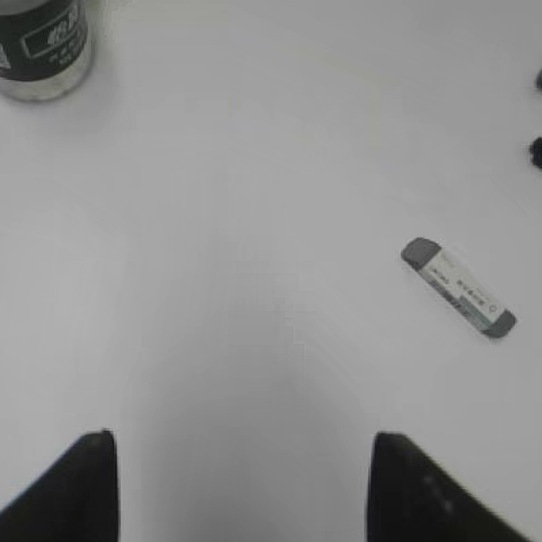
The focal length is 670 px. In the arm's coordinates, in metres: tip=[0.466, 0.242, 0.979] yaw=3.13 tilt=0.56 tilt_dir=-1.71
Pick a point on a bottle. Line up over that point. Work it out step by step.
Bottle: at (30, 46)
Going straight down, the gripper lands at: (203, 454)
Gap right in the image ≈ -0.081 m
Gap up in the image ≈ 0.179 m
Image right, in the arm's axes = (cos(yaw), sin(yaw)) = (cos(3.13), sin(3.13)) = (-1.000, 0.012)
Image up, in the arm's axes = (-sin(yaw), cos(yaw)) = (-0.012, -1.000)
Move = gap right · image right + gap up · image up = -0.081 · (-1.000, 0.012) + 0.179 · (-0.012, -1.000) = (0.079, -0.180) m
Goal = tip + move = (0.466, 0.242) + (0.079, -0.180) = (0.545, 0.062) m
Length of the move = √(0.079² + (-0.180)²) = 0.197 m
Lined up to begin with (within 0.02 m)? 0.197 ≥ 0.02, so no
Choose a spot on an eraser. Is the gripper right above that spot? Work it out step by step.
Eraser: at (425, 257)
Going straight down, the gripper lands at: (203, 454)
Gap right in the image ≈ 0.113 m
Gap up in the image ≈ 0.099 m
Image right, in the arm's axes = (cos(yaw), sin(yaw)) = (cos(3.13), sin(3.13)) = (-1.000, 0.012)
Image up, in the arm's axes = (-sin(yaw), cos(yaw)) = (-0.012, -1.000)
Move = gap right · image right + gap up · image up = 0.113 · (-1.000, 0.012) + 0.099 · (-0.012, -1.000) = (-0.114, -0.098) m
Goal = tip + move = (0.466, 0.242) + (-0.114, -0.098) = (0.352, 0.144) m
Length of the move = √((-0.114)² + (-0.098)²) = 0.150 m
Lined up (within 0.02 m)? 0.150 ≥ 0.02, so no
